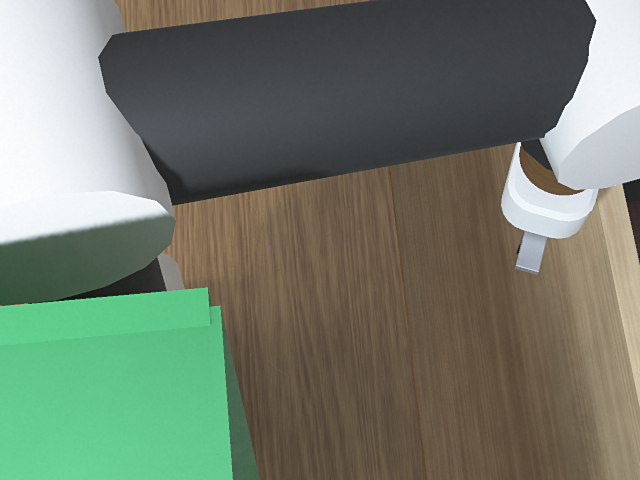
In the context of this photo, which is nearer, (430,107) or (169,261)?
(430,107)

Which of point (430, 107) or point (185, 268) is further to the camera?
point (185, 268)

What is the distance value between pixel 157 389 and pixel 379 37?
181 millimetres

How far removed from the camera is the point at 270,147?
385 millimetres

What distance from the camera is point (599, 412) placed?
27.49 inches

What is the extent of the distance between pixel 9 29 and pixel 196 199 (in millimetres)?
100

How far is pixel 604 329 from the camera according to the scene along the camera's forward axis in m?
0.676

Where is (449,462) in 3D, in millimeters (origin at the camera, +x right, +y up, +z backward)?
(181, -311, -1350)

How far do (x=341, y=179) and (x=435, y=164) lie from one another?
0.489 m

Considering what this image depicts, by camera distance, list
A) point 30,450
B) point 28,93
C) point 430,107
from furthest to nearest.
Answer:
point 430,107, point 28,93, point 30,450

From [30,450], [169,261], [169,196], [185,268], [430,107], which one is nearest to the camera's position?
[30,450]

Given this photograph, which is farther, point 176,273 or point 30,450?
point 176,273

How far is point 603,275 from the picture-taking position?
0.672m

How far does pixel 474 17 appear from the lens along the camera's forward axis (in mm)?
409

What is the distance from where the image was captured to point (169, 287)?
25.56 inches

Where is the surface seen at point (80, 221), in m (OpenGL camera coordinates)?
(-0.087, 0.007, -0.351)

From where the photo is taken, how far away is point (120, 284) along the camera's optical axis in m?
0.465

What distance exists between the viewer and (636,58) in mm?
410

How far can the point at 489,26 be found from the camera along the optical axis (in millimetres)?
409

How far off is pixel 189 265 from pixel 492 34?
18.01 inches

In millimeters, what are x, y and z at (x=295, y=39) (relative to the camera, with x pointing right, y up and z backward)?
(-10, 80, -387)

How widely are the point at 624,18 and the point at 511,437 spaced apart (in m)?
0.633
